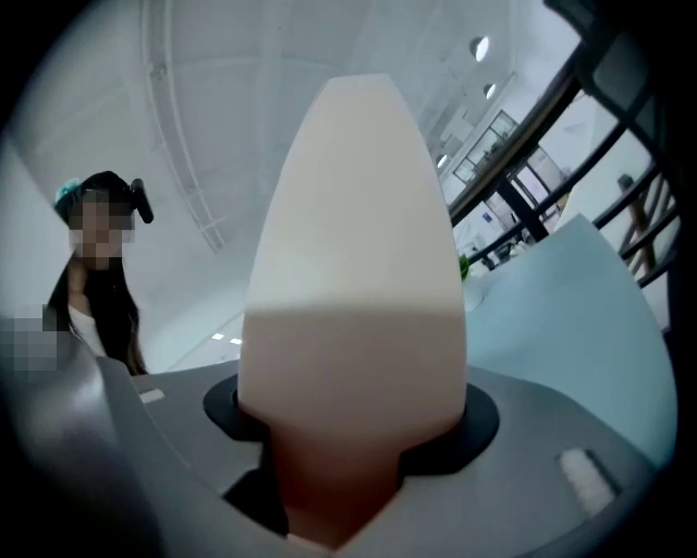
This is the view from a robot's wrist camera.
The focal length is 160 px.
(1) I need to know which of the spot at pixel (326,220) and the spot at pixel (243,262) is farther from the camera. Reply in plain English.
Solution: Of the spot at pixel (326,220) and the spot at pixel (243,262), the more distant from the viewpoint is the spot at pixel (243,262).
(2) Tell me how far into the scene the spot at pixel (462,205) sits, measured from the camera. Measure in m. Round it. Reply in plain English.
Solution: The range from the camera to the spot at pixel (462,205) is 0.5 metres.
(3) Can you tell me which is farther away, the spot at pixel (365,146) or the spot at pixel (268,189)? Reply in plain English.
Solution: Comparing the spot at pixel (268,189) and the spot at pixel (365,146), the more distant object is the spot at pixel (268,189).
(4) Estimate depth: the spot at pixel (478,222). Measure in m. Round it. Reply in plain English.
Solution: The photo places the spot at pixel (478,222) at a depth of 4.8 metres.
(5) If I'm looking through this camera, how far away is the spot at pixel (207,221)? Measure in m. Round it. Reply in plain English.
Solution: The depth of the spot at pixel (207,221) is 2.0 metres.
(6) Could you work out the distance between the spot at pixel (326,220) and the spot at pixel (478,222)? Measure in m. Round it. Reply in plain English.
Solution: In the real scene, the spot at pixel (326,220) and the spot at pixel (478,222) are separated by 6.9 metres, point to point.
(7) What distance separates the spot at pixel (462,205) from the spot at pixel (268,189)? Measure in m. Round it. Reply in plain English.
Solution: The segment joining the spot at pixel (462,205) and the spot at pixel (268,189) has a length of 3.0 metres.
